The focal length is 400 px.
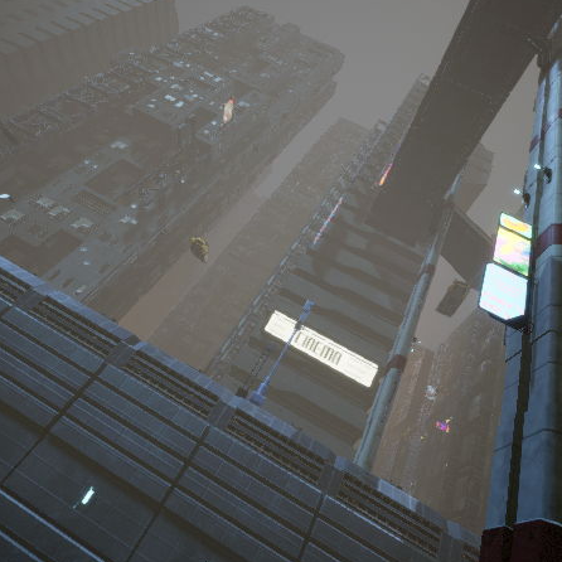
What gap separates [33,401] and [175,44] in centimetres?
6237

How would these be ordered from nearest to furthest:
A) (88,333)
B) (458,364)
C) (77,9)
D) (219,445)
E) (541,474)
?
(541,474)
(219,445)
(88,333)
(458,364)
(77,9)

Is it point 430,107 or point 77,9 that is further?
point 77,9

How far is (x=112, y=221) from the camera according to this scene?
43555 millimetres

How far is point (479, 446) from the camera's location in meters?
34.5

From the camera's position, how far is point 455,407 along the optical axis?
45.2 m

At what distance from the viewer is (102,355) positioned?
21414 millimetres

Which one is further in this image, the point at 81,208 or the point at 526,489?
the point at 81,208

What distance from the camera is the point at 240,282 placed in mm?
71752

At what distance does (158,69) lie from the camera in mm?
56693

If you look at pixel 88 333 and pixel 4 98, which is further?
pixel 4 98

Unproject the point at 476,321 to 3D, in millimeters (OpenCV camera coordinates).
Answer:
(25739, 5113, 52279)

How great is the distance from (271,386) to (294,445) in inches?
516

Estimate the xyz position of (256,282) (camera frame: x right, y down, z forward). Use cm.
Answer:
(-419, -6, 7230)

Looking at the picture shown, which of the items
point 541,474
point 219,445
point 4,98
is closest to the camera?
point 541,474

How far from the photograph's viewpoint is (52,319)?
2222 cm

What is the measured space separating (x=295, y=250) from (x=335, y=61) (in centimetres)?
4598

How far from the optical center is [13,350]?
66.8 ft

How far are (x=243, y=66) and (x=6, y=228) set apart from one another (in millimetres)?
46278

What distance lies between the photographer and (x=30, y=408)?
19.1m

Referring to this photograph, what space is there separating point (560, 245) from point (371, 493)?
14214 millimetres

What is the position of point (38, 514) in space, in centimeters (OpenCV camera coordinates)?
(-955, 913, 1744)

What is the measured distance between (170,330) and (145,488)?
48.1 m
